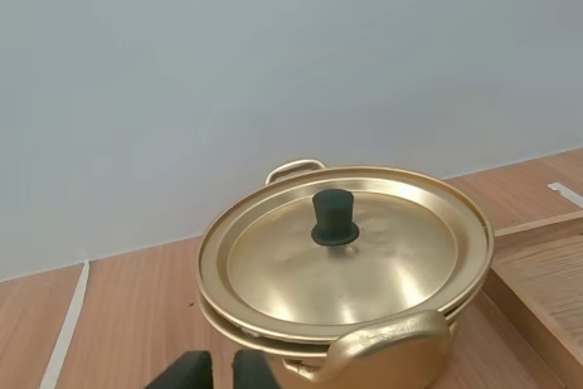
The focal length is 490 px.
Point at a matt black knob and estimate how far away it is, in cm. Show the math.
Position in the image: (335, 215)
Edges: (334, 189), (334, 246)
Span in the image = 246 − 189 = 57 px
Real span ≈ 3.2 cm
Distance from the camera = focal length × real span / span in the image = 490 × 3.2 / 57 = 27.5 cm
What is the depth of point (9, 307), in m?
0.449
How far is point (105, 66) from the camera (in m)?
0.406
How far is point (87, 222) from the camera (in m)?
0.477
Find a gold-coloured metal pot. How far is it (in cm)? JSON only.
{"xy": [374, 374], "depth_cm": 23.4}
